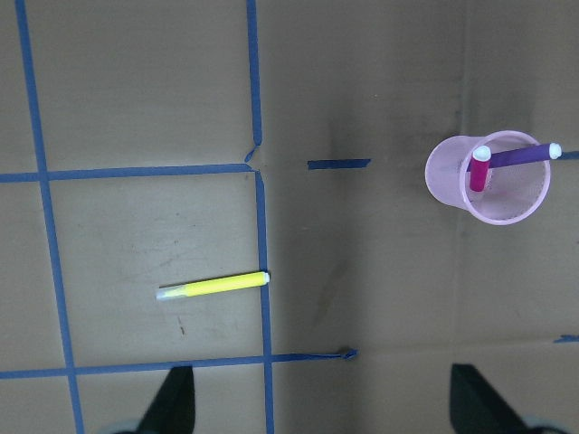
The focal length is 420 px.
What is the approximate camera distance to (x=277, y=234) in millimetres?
496

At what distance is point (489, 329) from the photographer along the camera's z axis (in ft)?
1.762

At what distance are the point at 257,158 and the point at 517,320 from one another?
389 millimetres

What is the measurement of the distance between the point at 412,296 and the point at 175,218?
0.303 m

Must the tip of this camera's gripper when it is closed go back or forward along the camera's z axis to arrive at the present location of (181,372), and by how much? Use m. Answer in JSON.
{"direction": "back", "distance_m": 0.027}

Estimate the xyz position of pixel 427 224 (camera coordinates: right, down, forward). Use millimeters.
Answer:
(162, 10, 506)

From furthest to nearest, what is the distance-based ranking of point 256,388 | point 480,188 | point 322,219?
1. point 256,388
2. point 322,219
3. point 480,188

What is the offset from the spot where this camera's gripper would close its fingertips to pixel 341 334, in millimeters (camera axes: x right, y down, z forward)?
(49, 90, 364)

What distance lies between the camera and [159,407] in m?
0.113

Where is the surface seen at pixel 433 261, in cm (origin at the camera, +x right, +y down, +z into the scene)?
(17.3, 5.5, 51.5)

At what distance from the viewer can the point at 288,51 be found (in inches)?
18.08

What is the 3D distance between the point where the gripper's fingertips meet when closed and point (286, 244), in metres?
0.340

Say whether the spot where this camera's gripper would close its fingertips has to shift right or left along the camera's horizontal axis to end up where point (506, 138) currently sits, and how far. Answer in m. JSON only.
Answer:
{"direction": "right", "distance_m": 0.192}

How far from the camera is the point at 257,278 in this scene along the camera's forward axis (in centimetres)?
49.7

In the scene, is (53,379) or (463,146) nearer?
(463,146)

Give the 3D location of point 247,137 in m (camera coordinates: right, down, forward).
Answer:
(-0.052, -0.089, 0.473)

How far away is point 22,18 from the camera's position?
436 mm

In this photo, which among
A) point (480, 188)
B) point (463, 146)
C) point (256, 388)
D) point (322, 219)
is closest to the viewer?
point (463, 146)

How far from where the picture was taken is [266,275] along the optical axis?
49.9cm

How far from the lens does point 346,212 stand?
0.496m

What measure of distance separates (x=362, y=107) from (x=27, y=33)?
367mm

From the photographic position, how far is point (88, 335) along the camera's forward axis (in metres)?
0.504

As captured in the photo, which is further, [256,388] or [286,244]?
[256,388]

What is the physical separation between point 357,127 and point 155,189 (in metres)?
0.242

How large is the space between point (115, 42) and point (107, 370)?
38.4 centimetres

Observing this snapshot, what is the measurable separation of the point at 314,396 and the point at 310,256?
0.187 meters
